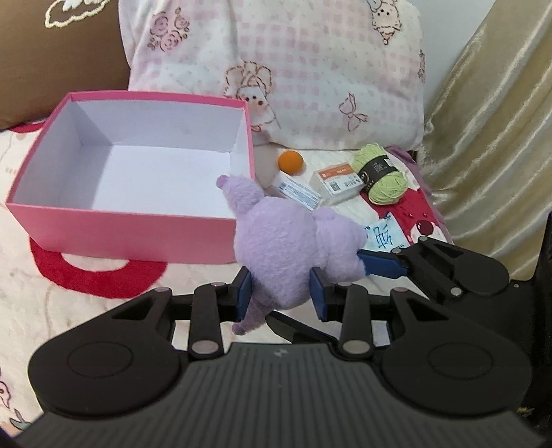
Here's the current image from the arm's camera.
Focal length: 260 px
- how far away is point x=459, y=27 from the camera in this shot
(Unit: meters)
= 0.516
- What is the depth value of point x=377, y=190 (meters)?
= 0.432
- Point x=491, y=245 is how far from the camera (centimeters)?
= 57.5
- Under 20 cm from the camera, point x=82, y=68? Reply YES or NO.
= NO
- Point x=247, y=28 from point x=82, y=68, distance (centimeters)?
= 31.0
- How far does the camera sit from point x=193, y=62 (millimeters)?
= 354
